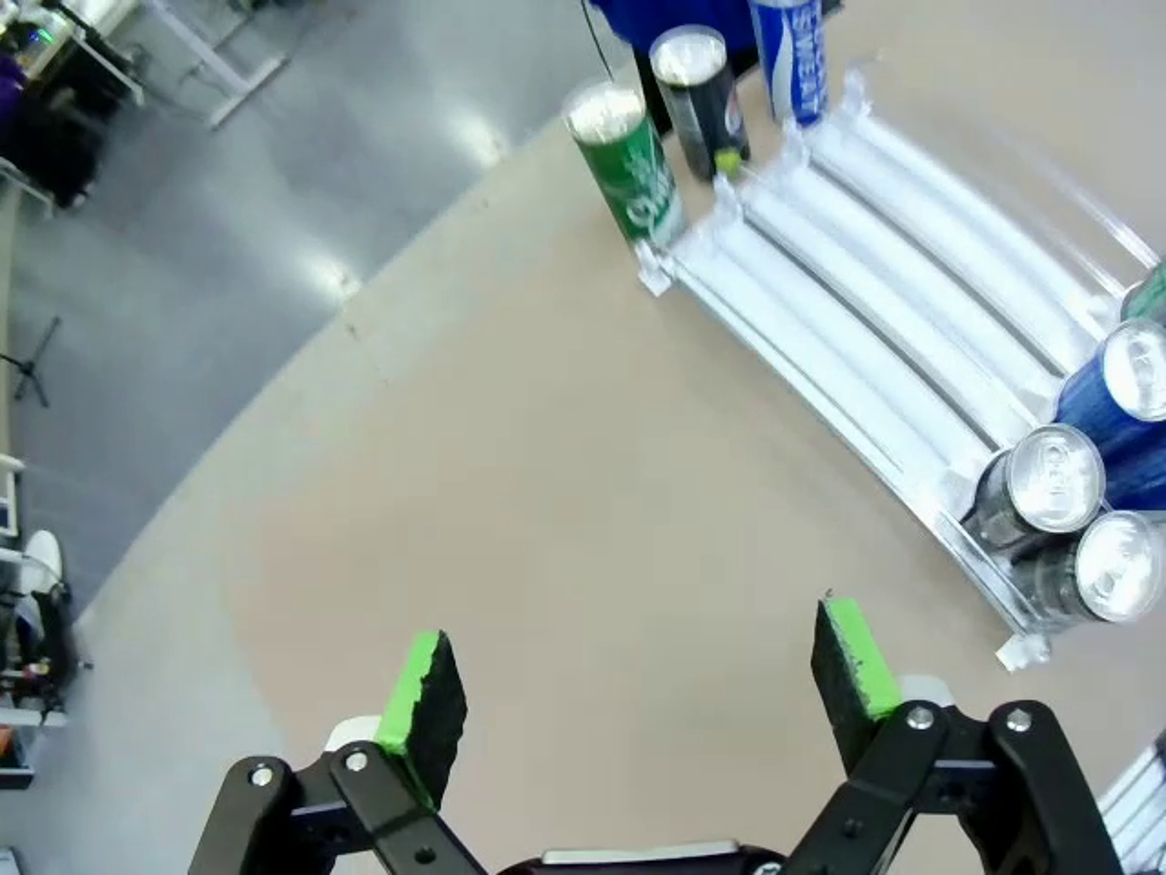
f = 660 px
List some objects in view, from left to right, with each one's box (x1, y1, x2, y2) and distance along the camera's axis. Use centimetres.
- black tripod: [0, 315, 62, 408]; 251.5 cm
- green soda can: [563, 80, 685, 246]; 37.5 cm
- black soda can: [650, 26, 751, 180]; 38.7 cm
- blue soda can: [751, 0, 827, 126]; 38.3 cm
- blue soda can: [1055, 319, 1166, 467]; 23.3 cm
- blue soda can: [1106, 438, 1166, 510]; 25.7 cm

